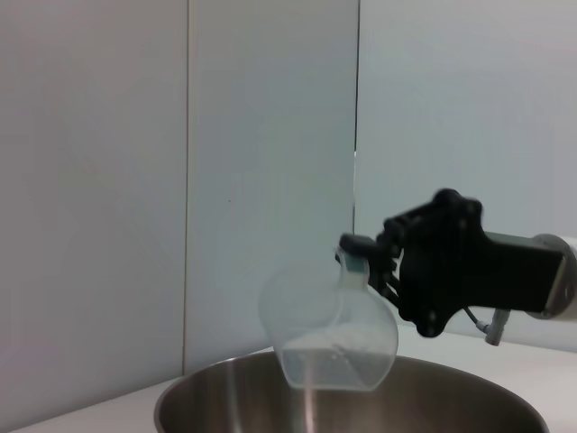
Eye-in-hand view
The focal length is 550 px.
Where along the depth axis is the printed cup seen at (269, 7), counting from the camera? Not found.
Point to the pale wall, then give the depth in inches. (100, 181), 21.7 inches
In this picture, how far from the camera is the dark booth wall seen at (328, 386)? Dark booth wall not found.
